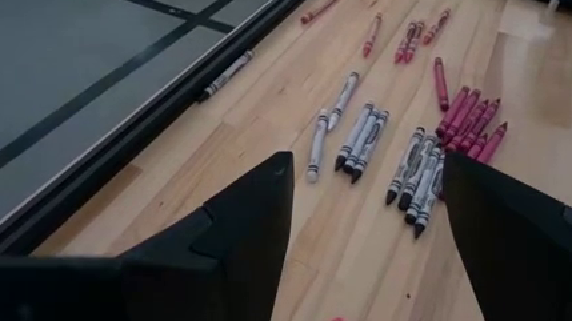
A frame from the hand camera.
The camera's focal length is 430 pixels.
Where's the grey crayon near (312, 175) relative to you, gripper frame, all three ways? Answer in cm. It needs 3.1 centimeters left, 12.3 centimeters down and 21.3 centimeters forward.
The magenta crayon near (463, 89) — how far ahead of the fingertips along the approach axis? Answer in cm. Estimated 32.0 centimeters.
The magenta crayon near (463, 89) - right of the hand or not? Yes
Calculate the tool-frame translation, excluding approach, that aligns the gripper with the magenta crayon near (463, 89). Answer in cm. Aligning the claw with the magenta crayon near (463, 89) in the gripper's own frame takes 11.7 centimeters right and 8.6 centimeters down.
